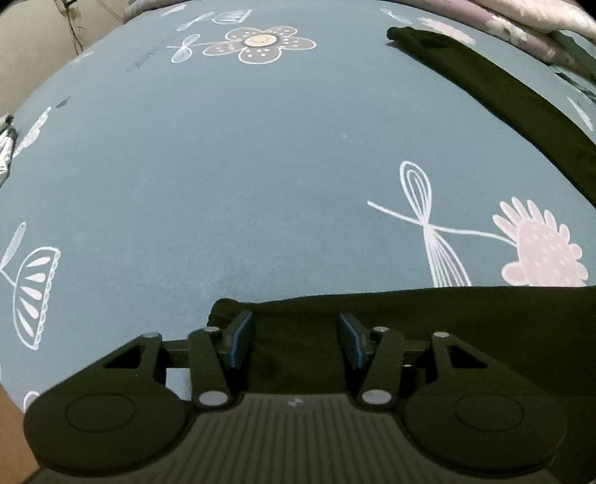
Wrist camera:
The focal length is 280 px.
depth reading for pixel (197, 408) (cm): 5.5
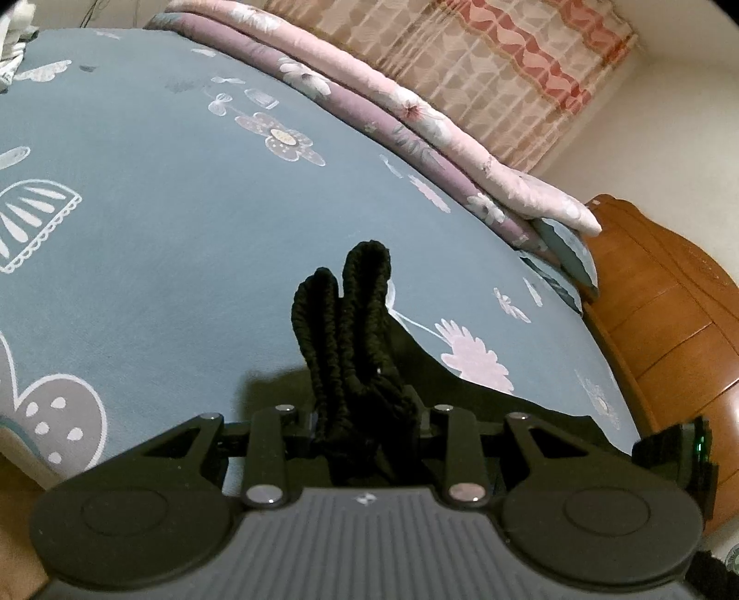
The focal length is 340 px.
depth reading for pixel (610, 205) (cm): 151.5
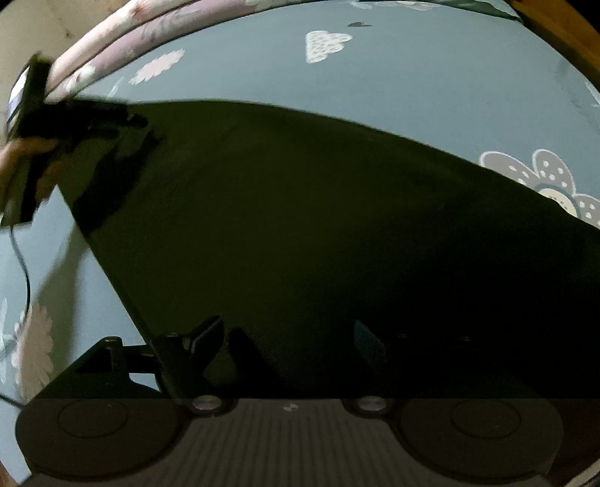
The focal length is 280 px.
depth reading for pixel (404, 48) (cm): 27.2
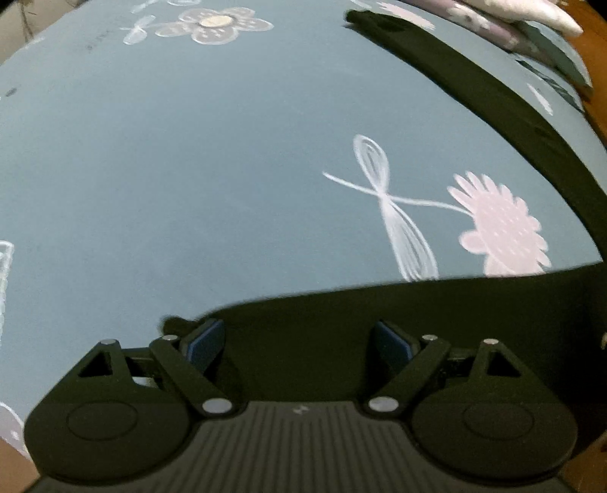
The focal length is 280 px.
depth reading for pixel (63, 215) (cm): 16.0
